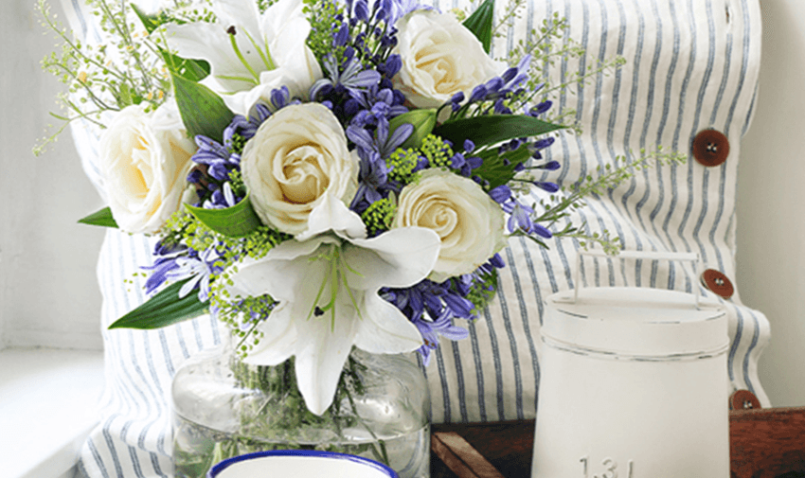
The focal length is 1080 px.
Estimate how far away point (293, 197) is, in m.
0.669
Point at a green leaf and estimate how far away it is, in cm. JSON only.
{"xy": [493, 129], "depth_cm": 72.3}
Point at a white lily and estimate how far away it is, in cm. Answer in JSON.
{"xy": [335, 297], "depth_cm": 69.0}
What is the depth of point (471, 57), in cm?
72.2
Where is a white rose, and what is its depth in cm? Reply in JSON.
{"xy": [145, 166], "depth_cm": 69.1}
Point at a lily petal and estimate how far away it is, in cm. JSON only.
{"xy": [324, 356], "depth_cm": 69.0}
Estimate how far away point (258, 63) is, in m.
0.697
